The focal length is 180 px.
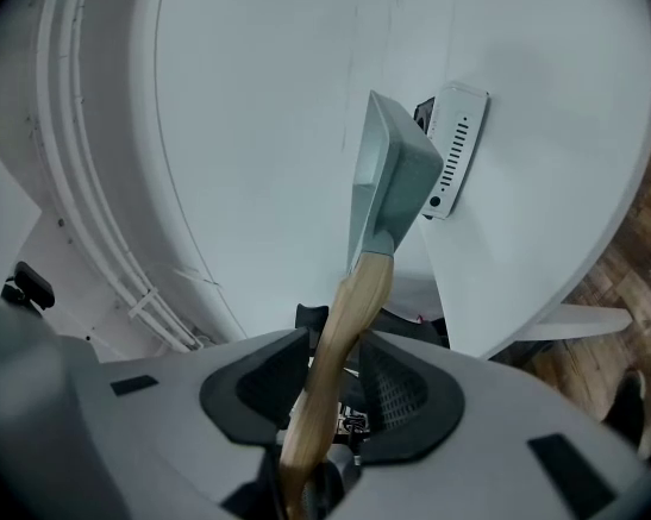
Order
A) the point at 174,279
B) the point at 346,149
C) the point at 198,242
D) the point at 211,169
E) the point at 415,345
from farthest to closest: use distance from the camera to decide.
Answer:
the point at 174,279
the point at 198,242
the point at 211,169
the point at 346,149
the point at 415,345

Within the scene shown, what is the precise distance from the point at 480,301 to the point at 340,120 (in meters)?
0.66

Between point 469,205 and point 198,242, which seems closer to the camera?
point 469,205

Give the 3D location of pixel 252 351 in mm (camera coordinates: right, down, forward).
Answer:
(-33, 41, 75)

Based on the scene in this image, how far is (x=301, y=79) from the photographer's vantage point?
0.46 meters

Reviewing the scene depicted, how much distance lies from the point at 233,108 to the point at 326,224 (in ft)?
2.22

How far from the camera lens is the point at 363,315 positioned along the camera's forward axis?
0.329 ft

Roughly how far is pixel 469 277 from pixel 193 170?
1288 millimetres

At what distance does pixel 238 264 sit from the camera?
49.91 inches

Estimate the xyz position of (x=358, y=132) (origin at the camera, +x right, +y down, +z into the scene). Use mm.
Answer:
(116, -450, 541)

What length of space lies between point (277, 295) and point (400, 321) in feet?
3.04

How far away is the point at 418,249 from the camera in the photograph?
2.593 ft

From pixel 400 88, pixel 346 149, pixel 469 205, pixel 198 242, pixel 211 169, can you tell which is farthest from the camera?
pixel 198 242

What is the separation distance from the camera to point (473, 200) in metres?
0.25

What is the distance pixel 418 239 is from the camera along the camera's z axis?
29.81 inches

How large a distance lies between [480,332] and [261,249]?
3.586 feet

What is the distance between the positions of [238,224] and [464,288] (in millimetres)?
1089

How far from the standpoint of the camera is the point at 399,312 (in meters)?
1.15

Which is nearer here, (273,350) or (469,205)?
(273,350)

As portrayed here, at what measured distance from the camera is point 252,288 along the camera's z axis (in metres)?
1.43

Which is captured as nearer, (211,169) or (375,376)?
(375,376)

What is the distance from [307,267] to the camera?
1.07 metres

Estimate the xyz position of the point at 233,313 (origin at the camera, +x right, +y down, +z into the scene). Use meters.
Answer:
(-1.041, 0.621, 1.926)
